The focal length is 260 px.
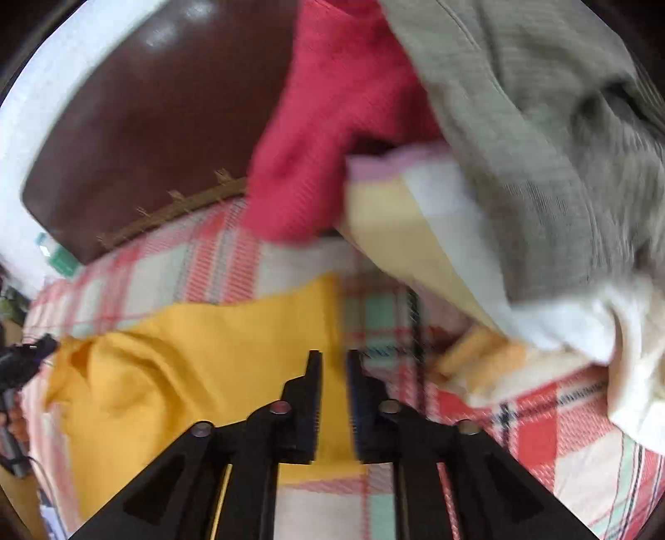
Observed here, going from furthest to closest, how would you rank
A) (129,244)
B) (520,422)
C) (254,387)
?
(129,244) → (254,387) → (520,422)

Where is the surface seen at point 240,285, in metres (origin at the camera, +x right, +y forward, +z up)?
(-0.077, 0.204, 0.003)

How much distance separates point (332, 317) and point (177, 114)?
259 millimetres

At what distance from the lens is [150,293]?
237mm

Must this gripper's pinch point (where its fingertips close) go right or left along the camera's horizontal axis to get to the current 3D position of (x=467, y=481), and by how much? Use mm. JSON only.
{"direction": "right", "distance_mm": 35}

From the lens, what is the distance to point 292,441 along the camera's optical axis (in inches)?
2.75

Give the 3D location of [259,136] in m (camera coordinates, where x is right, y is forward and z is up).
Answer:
(-0.072, 0.209, 0.148)

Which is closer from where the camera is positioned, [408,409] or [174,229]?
[408,409]

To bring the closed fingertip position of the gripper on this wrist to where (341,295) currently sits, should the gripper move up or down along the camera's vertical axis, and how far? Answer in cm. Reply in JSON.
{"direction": "up", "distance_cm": 3.2}

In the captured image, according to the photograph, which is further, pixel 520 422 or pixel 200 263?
pixel 200 263

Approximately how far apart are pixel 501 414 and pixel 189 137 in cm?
35.9

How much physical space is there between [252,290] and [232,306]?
2.1 centimetres

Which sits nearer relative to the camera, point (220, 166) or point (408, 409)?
point (408, 409)

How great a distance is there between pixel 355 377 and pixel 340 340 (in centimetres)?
6.2

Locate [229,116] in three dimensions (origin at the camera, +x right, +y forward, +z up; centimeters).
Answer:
(-10.0, 19.0, 16.7)

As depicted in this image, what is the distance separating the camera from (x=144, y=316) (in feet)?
0.731

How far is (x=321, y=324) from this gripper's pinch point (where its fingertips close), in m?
0.040

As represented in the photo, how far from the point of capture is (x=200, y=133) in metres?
0.205

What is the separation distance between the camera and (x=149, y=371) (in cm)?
17.0

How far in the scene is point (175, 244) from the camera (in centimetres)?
26.2

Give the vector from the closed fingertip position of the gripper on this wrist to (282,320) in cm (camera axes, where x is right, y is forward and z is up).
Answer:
(-3.6, 4.6, 1.5)

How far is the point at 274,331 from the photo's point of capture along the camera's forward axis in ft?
0.567

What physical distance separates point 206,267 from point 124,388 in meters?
0.149

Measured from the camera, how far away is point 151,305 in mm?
227

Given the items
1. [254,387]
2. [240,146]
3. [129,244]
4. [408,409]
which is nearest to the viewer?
[408,409]

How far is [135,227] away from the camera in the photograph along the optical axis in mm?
296
